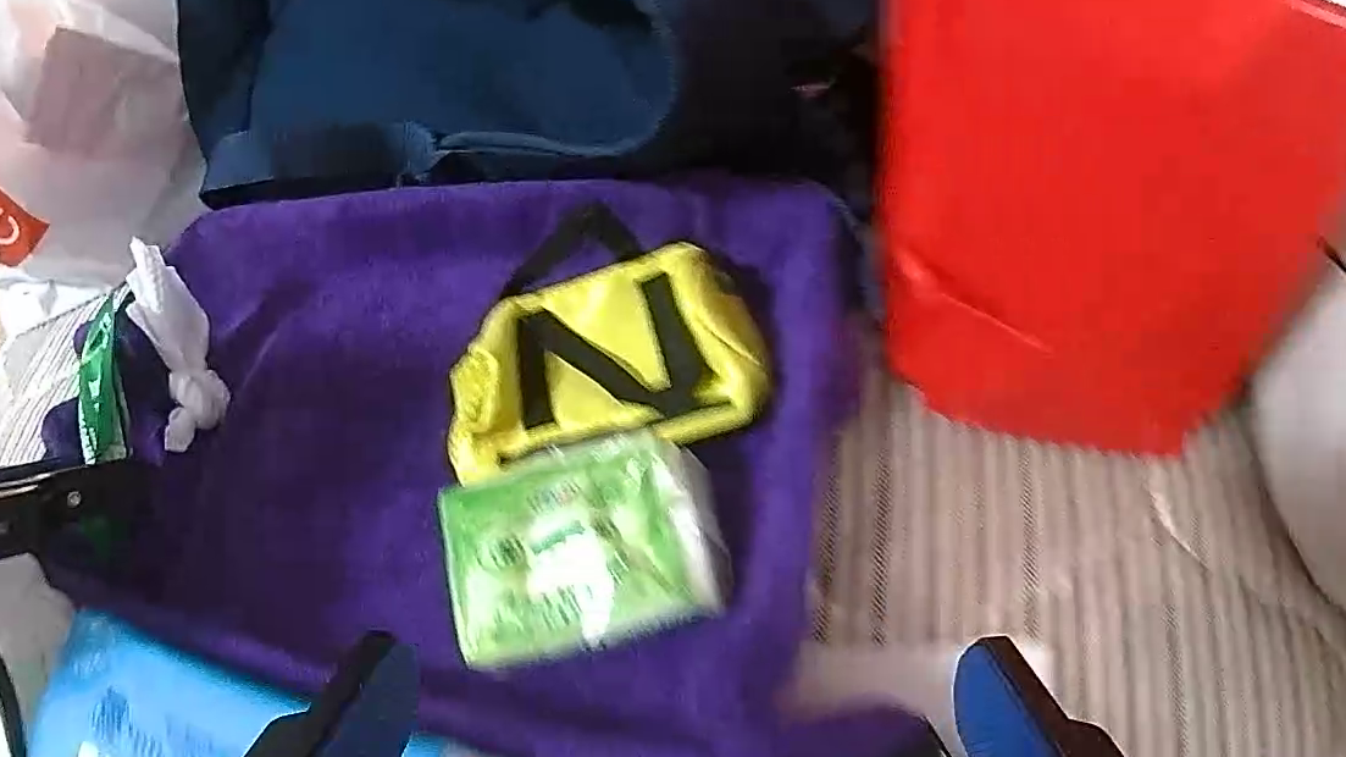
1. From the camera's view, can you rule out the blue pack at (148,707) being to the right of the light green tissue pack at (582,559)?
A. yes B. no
A
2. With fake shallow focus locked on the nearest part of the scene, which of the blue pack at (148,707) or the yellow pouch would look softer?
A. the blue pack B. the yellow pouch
B
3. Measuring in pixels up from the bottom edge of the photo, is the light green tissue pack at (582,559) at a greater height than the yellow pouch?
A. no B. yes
A
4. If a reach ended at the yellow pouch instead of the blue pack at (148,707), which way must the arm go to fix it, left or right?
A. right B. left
B
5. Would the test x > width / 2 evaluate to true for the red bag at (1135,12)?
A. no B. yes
B
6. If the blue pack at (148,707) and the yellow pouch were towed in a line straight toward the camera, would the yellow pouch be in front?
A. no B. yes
A
